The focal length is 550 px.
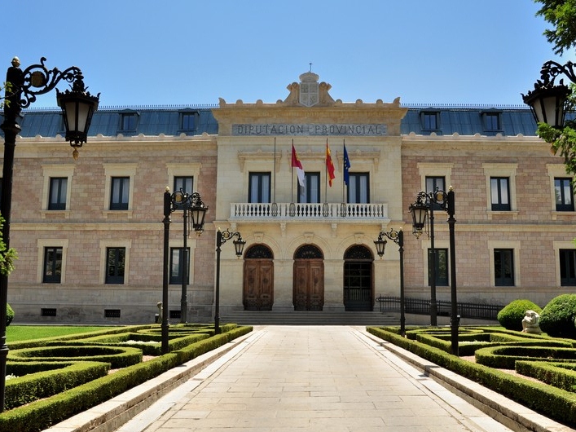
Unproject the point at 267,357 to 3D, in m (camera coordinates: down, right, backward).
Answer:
(4.00, -0.57, -15.49)

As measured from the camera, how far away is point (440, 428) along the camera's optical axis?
7249 millimetres

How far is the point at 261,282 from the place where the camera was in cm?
3196

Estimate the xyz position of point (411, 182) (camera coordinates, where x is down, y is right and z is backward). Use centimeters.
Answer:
(-204, 747, -3284)

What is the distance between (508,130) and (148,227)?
2405 centimetres

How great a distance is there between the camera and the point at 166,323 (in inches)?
503

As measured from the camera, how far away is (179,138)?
33594 millimetres

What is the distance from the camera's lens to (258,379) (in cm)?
1152

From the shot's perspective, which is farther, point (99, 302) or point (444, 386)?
point (99, 302)

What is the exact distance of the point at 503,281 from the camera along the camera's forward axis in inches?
1270

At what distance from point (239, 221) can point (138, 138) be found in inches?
339

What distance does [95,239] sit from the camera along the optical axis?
110 feet

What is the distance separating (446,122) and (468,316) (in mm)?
13668

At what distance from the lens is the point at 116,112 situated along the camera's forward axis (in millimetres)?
38119

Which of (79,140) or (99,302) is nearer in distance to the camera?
(79,140)

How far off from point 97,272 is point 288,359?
21.5 metres

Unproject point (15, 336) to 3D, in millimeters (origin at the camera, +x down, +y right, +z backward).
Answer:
(4064, -9200, -18727)

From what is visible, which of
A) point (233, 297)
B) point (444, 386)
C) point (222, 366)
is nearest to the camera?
point (444, 386)

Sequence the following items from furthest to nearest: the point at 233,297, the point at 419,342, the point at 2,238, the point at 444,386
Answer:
the point at 233,297 → the point at 419,342 → the point at 444,386 → the point at 2,238

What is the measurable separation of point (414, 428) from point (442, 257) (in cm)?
2579

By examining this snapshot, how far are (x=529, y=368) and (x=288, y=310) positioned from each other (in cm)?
2241

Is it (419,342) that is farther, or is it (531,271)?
(531,271)

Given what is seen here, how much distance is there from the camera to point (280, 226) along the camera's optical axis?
31.5 m
